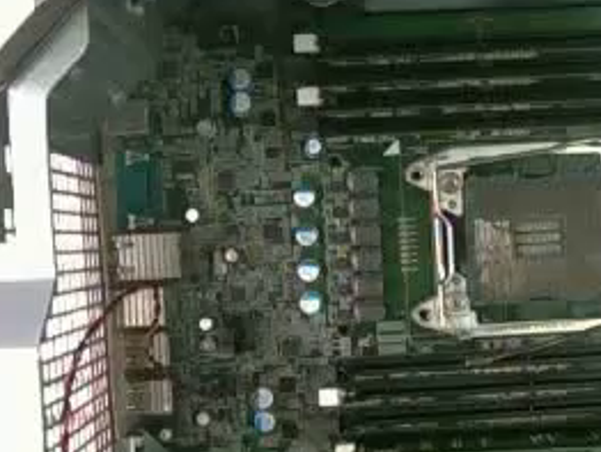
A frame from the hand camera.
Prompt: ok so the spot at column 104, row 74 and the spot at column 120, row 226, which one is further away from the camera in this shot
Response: the spot at column 120, row 226

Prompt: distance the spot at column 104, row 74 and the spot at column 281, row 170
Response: 10 cm

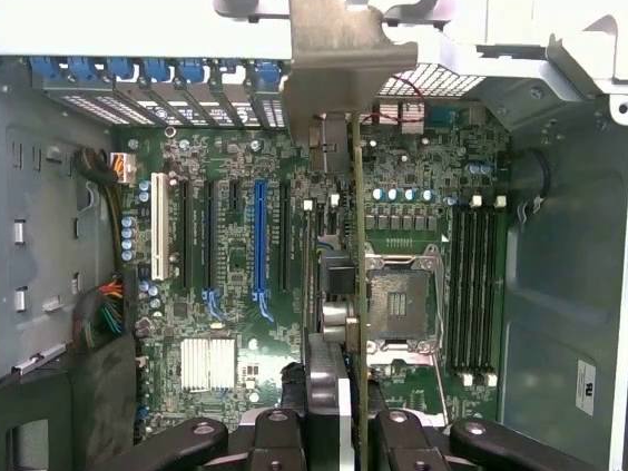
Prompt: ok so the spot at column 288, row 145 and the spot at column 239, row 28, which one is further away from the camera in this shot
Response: the spot at column 288, row 145

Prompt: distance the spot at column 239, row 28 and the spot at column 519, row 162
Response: 25 cm

